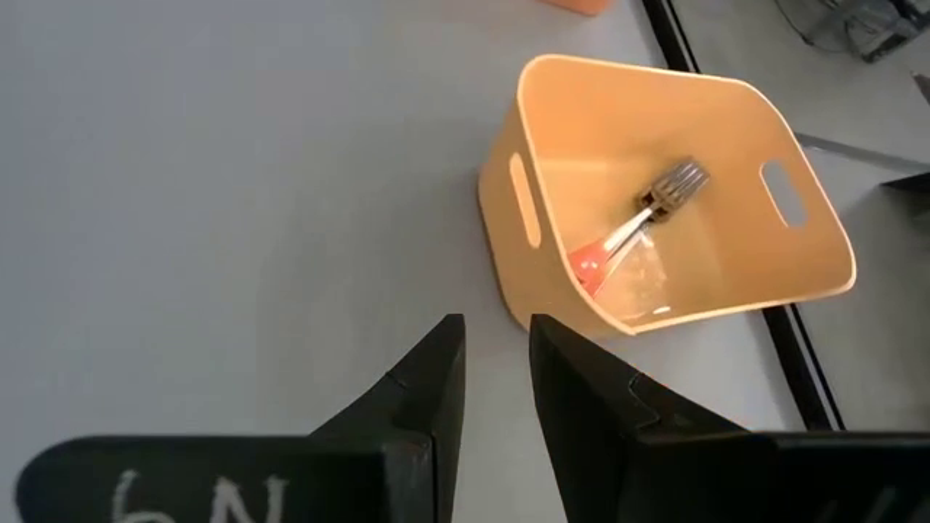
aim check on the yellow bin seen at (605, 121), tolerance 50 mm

no

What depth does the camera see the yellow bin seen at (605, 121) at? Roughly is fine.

293 mm

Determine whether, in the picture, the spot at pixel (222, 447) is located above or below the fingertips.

below

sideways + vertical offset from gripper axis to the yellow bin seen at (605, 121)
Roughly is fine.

78 mm to the right, 32 mm up

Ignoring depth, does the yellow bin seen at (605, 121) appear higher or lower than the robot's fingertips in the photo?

higher

